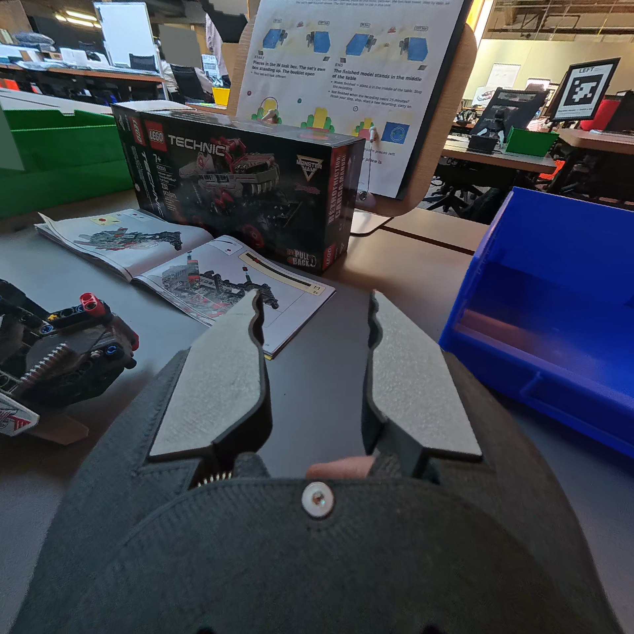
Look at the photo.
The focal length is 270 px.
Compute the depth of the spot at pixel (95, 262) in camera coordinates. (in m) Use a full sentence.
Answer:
The spot at pixel (95, 262) is at a depth of 0.312 metres.
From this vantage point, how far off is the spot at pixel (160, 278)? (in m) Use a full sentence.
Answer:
The spot at pixel (160, 278) appears at a camera distance of 0.281 metres.
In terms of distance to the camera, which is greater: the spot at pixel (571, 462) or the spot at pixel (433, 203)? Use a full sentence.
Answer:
From the camera's viewpoint, the farther of the spot at pixel (571, 462) and the spot at pixel (433, 203) is the spot at pixel (433, 203).
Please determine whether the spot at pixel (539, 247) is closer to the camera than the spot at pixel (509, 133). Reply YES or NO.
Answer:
YES
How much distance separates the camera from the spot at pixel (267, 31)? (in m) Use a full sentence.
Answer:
Along the camera's viewing axis, the spot at pixel (267, 31) is 0.391 metres out.
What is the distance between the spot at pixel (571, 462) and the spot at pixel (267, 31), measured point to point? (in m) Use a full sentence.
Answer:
The straight-line distance between the spot at pixel (571, 462) and the spot at pixel (267, 31) is 0.612 metres.
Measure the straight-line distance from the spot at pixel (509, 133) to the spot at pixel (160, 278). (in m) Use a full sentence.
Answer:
The 3D distance between the spot at pixel (509, 133) and the spot at pixel (160, 278) comes to 2.004 metres.
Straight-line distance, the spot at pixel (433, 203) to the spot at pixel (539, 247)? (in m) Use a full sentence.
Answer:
Measured point to point, the spot at pixel (433, 203) and the spot at pixel (539, 247) are 2.602 metres apart.
